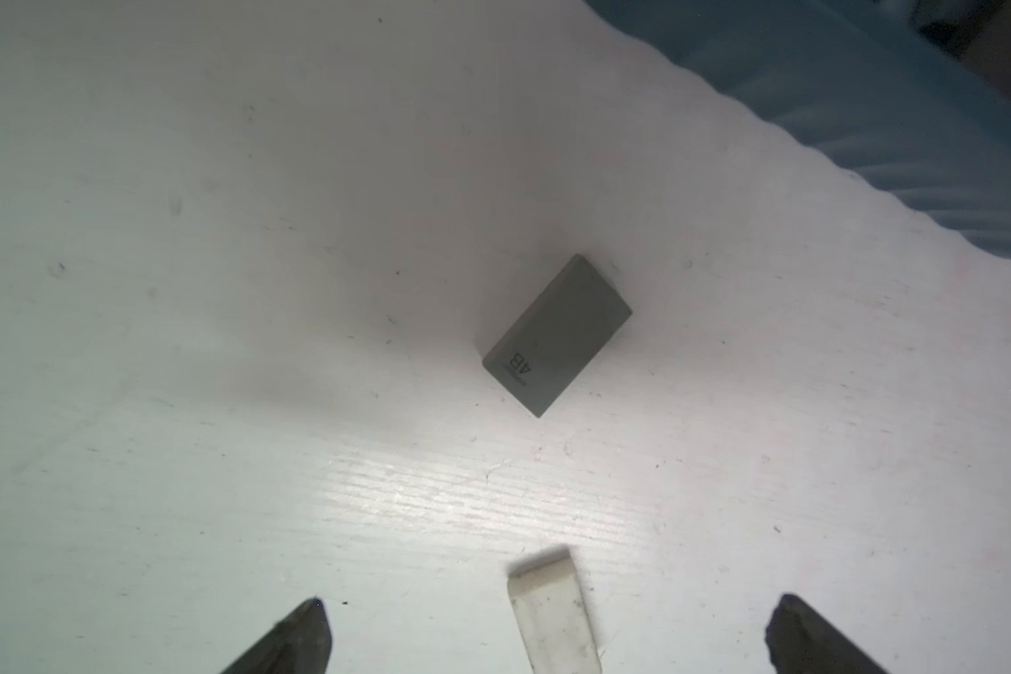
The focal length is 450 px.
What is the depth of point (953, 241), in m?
0.161
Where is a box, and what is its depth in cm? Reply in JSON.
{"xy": [921, 136], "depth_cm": 10.2}
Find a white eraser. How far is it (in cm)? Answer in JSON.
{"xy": [556, 624], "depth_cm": 15.8}
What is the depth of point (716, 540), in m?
0.173
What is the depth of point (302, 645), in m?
0.084
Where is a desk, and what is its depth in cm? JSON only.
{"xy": [200, 321], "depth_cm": 12.8}
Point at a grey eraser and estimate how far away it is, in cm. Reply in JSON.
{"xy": [556, 336], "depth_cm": 13.7}
